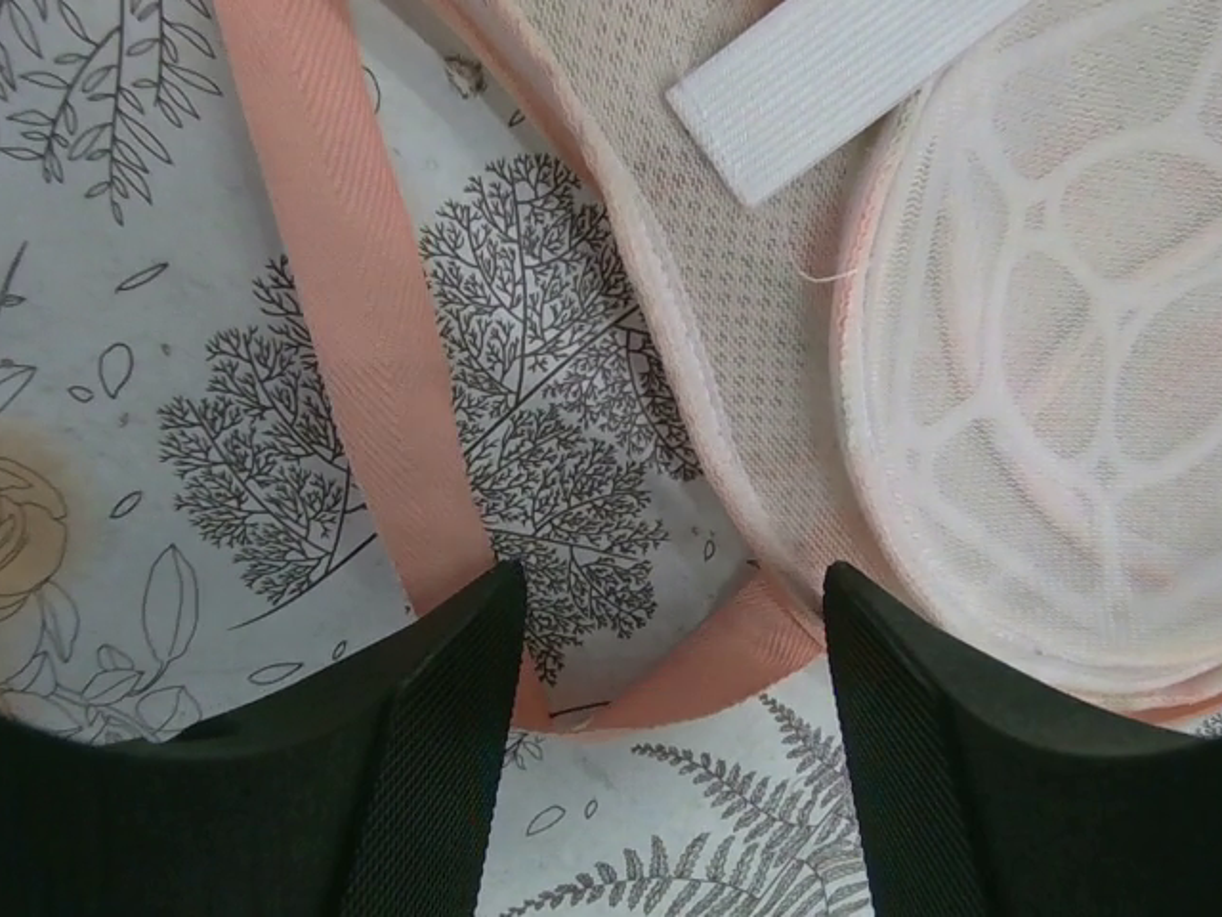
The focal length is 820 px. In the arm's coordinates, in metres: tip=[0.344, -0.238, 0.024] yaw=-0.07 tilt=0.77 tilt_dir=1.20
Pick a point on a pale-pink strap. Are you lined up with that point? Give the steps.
Pale-pink strap: at (289, 37)
Spot straight below the gripper: (663, 555)
Gap right in the picture ≈ -0.060 m
Gap up in the picture ≈ 0.086 m
Picture right, in the arm's axes = (cos(yaw), sin(yaw)) = (cos(-0.07), sin(-0.07)) = (0.998, -0.070)
Picture up, in the arm's axes = (-sin(yaw), cos(yaw)) = (0.070, 0.998)
Move = gap right * picture right + gap up * picture up = -0.060 * (0.998, -0.070) + 0.086 * (0.070, 0.998) = (-0.054, 0.090) m
Goal = tip + move = (0.344, -0.238) + (-0.054, 0.090) = (0.290, -0.148) m
Distance to move = sqrt((-0.054)^2 + 0.090^2) = 0.105 m
Lined up (within 0.02 m)? 0.105 >= 0.02, so no
